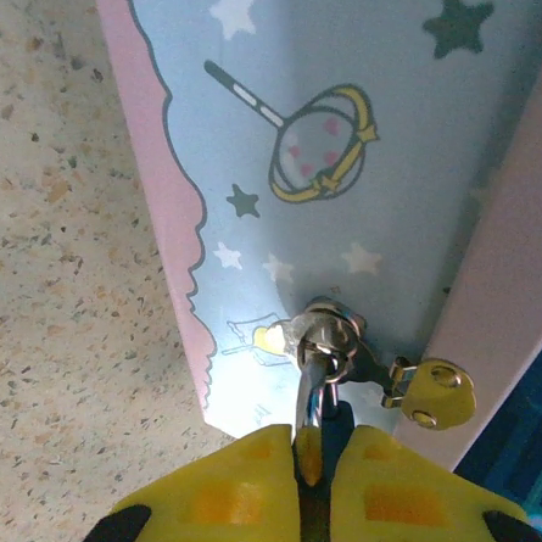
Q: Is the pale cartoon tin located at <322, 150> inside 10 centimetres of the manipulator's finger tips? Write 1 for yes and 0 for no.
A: 1
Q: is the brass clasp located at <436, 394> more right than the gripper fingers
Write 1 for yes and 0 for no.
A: 1
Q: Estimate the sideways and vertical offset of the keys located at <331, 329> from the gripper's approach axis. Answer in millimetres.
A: right by 3 and up by 20
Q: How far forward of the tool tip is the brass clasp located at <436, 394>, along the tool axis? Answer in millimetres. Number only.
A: 5
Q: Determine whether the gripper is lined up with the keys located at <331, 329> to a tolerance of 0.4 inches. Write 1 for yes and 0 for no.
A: 0
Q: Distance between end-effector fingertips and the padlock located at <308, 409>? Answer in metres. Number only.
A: 0.012
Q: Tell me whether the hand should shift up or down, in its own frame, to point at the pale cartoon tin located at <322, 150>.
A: up
